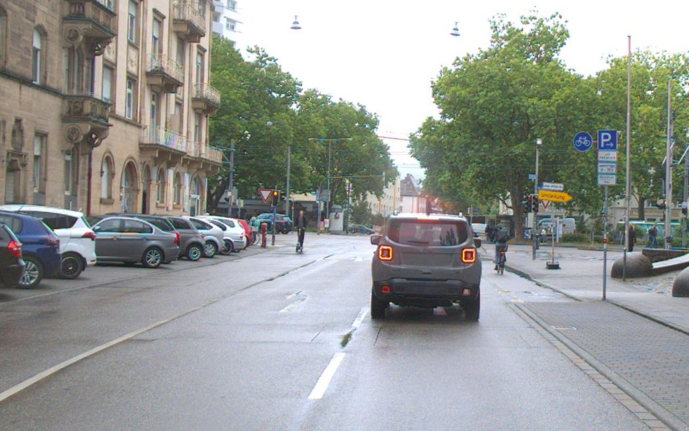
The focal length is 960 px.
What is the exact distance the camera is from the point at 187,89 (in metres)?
59.6

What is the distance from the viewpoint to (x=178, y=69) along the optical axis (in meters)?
58.4

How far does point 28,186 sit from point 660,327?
26869mm

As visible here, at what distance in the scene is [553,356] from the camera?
36.9 feet

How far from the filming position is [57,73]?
38362 millimetres

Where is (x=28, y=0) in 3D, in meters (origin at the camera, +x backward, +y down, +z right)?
(-35.48, -7.23, -11.07)

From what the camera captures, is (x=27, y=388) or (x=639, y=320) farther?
(x=639, y=320)

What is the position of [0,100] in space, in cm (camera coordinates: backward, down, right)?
(-3339, -362, -1135)

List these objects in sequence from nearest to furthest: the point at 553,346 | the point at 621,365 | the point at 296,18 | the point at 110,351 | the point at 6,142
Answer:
1. the point at 621,365
2. the point at 110,351
3. the point at 553,346
4. the point at 6,142
5. the point at 296,18

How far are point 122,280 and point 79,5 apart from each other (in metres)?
18.0

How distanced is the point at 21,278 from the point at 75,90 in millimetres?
24245

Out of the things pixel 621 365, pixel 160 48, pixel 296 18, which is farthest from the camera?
pixel 160 48

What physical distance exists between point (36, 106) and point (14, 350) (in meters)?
26.5

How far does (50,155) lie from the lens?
124 ft

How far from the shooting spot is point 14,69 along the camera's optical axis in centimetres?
3437

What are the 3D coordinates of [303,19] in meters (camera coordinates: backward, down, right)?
(-40.68, -7.79, -1.70)

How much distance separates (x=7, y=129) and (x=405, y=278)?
23.0 meters

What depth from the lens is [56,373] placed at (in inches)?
379

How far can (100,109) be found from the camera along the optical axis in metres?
40.4

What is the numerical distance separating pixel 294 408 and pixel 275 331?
221 inches

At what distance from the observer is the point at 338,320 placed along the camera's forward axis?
14874 mm

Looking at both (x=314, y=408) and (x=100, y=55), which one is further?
(x=100, y=55)

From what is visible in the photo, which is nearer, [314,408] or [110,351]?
[314,408]
